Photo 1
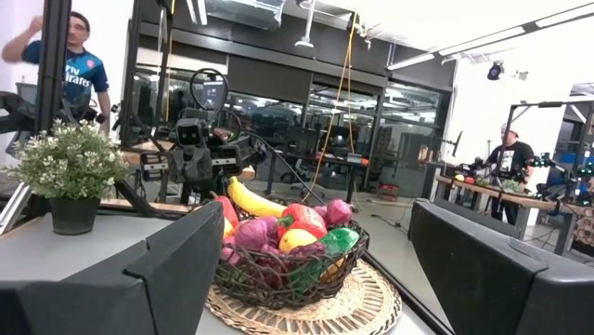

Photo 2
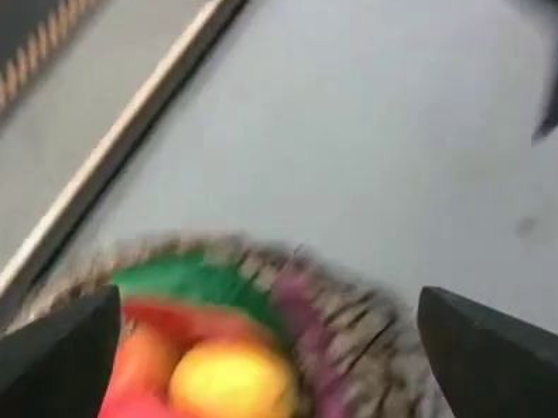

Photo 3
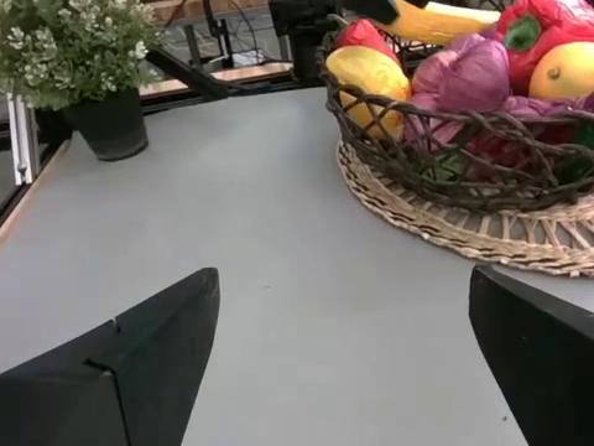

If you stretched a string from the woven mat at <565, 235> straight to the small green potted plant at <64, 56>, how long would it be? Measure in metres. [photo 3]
Approximately 0.45 metres

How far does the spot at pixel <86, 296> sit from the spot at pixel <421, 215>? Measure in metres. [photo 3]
Approximately 0.27 metres

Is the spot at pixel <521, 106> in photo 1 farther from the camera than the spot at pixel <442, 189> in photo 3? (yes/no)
Yes

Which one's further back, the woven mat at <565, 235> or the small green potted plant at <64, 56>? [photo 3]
The small green potted plant

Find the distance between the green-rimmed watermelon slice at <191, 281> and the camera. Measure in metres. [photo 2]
Approximately 0.25 metres

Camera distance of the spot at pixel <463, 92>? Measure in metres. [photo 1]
Approximately 4.70 metres

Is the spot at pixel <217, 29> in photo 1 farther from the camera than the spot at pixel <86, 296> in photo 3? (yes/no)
Yes

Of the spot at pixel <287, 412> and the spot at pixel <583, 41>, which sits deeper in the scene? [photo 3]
The spot at pixel <583, 41>

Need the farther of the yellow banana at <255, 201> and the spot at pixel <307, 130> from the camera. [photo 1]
The spot at pixel <307, 130>

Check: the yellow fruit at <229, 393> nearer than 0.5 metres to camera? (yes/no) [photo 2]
Yes

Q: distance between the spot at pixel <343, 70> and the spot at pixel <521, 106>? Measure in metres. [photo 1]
Approximately 2.32 metres

